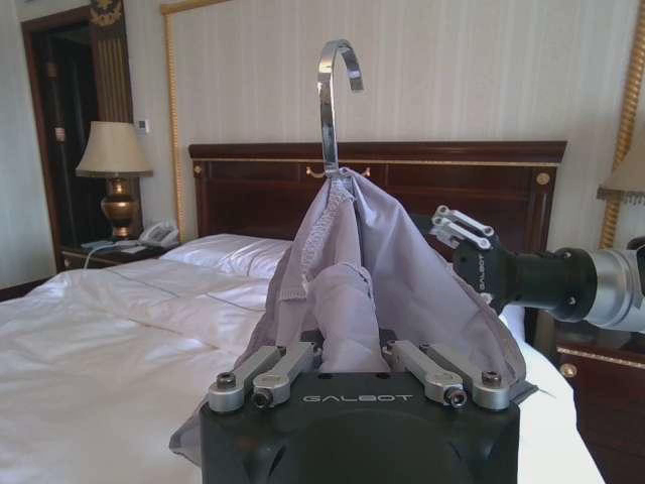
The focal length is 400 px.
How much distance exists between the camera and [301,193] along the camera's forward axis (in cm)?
209.7

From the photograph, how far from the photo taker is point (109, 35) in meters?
2.578

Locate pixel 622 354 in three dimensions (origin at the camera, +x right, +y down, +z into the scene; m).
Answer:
(0.863, 0.313, 1.147)

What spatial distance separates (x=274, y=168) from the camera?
2.142 metres

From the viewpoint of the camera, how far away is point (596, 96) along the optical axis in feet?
4.928

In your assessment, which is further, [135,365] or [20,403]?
[135,365]

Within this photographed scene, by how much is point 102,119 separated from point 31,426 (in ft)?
8.404

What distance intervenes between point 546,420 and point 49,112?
385.9 cm

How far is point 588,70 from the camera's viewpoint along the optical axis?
1.499 meters

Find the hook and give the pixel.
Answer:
[328, 102]

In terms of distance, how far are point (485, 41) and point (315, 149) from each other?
87.9cm

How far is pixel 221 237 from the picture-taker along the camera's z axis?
2224 mm

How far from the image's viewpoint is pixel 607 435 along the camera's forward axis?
1.201 metres

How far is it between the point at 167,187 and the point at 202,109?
0.583 metres

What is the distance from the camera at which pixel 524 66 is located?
5.220ft

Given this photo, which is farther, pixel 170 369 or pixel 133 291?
pixel 133 291

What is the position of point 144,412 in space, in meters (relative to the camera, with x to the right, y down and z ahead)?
(-0.375, 0.344, 0.815)

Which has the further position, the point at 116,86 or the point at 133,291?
the point at 116,86
